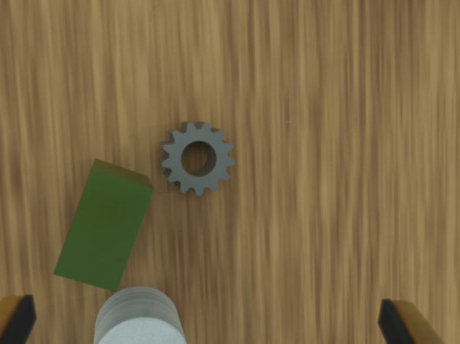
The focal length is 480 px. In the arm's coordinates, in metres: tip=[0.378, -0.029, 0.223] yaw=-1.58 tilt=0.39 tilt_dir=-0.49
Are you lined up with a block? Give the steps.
Block: pixel (104, 226)
Going straight down, the gripper lands at: (151, 187)
Gap right in the image ≈ -0.021 m
Gap up in the image ≈ -0.008 m
Image right, in the arm's axes = (cos(yaw), sin(yaw)) = (cos(-1.58), sin(-1.58)) = (-0.009, -1.000)
Image up, in the arm's axes = (-sin(yaw), cos(yaw)) = (1.000, -0.009)
Move = gap right × image right + gap up × image up = -0.021 × (-0.009, -1.000) + (-0.008) × (1.000, -0.009) = (-0.008, 0.021) m
New position = tip + move = (0.378, -0.029) + (-0.008, 0.021) = (0.370, -0.008) m
Length of the move = √((-0.008)² + 0.021²) = 0.022 m
Lined up (within 0.02 m)? 0.022 ≥ 0.02, so no
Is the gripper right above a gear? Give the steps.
Gear: pixel (211, 164)
Going straight down, the gripper lands at: (151, 187)
Gap right in the image ≈ 0.026 m
Gap up in the image ≈ 0.013 m
Image right, in the arm's axes = (cos(yaw), sin(yaw)) = (cos(-1.58), sin(-1.58)) = (-0.009, -1.000)
Image up, in the arm's axes = (-sin(yaw), cos(yaw)) = (1.000, -0.009)
Move = gap right × image right + gap up × image up = 0.026 × (-0.009, -1.000) + 0.013 × (1.000, -0.009) = (0.013, -0.026) m
New position = tip + move = (0.378, -0.029) + (0.013, -0.026) = (0.391, -0.055) m
Length of the move = √(0.013² + (-0.026)²) = 0.029 m
Lined up (within 0.02 m)? 0.029 ≥ 0.02, so no
